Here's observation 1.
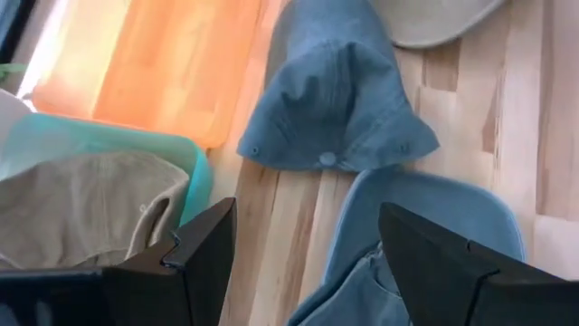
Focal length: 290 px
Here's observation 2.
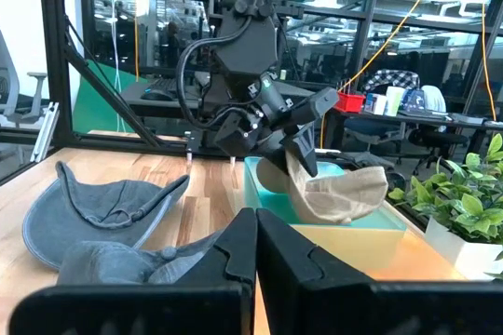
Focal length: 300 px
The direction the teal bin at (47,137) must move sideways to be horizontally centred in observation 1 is right.
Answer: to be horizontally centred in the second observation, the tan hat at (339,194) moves left.
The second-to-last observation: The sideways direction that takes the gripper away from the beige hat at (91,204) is right.
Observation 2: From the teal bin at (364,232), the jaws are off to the left as seen in the photo.
